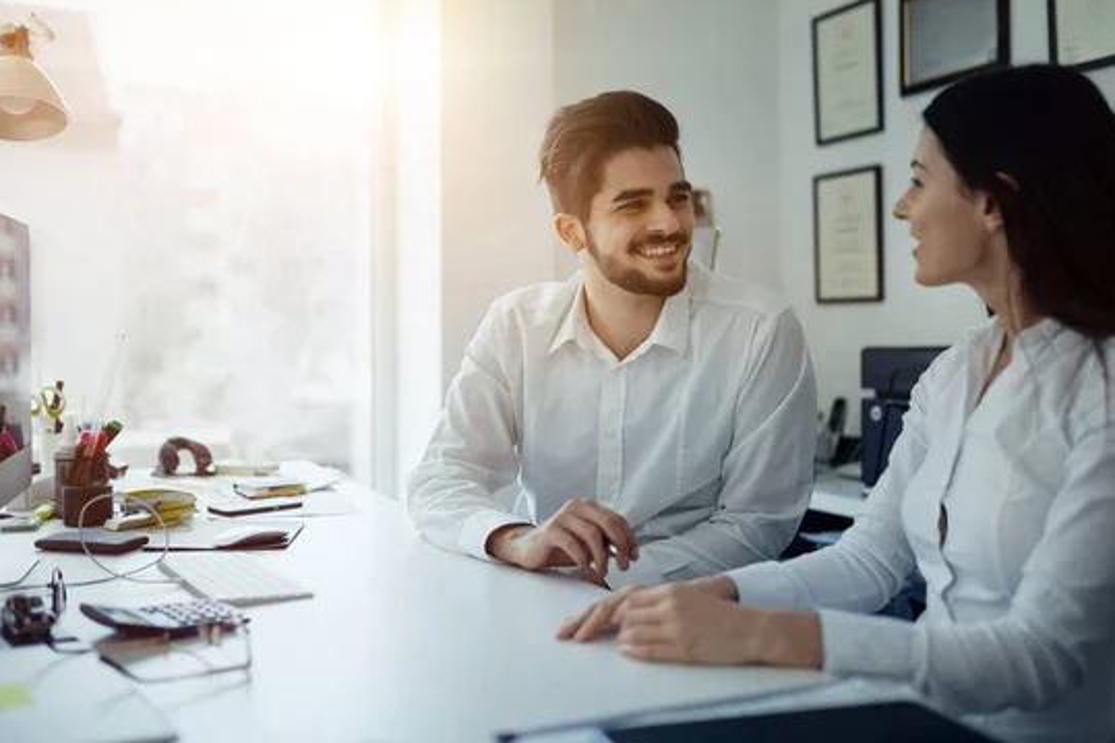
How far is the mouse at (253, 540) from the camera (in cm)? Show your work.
Edge pixels: (215, 539), (293, 537)
Physical size ≈ 12.2 cm
Apparent size = √((293 − 215)² + (539 − 537)²) = 78 px
Focal length ≈ 1070 px
Depth = focal length × physical size ÷ apparent size = 1070 × 12.2 ÷ 78 = 167.4 cm
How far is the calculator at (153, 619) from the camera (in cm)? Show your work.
Edge pixels: (93, 621), (244, 617)
Physical size ≈ 16.1 cm
Apparent size = √((244 − 93)² + (621 − 617)²) = 151 px
Depth = focal length × physical size ÷ apparent size = 1070 × 16.1 ÷ 151 = 114.1 cm
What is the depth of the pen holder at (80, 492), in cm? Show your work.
Edge pixels: (74, 453), (74, 527)
Physical size ≈ 13.0 cm
Apparent size = 527 − 453 = 74 px
Depth = focal length × physical size ÷ apparent size = 1070 × 13.0 ÷ 74 = 188.0 cm
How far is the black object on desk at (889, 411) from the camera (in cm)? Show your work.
Edge pixels: (938, 346), (865, 488)
Physical size ≈ 38.2 cm
Apparent size = √((938 − 865)² + (488 − 346)²) = 160 px
Depth = focal length × physical size ÷ apparent size = 1070 × 38.2 ÷ 160 = 255.5 cm
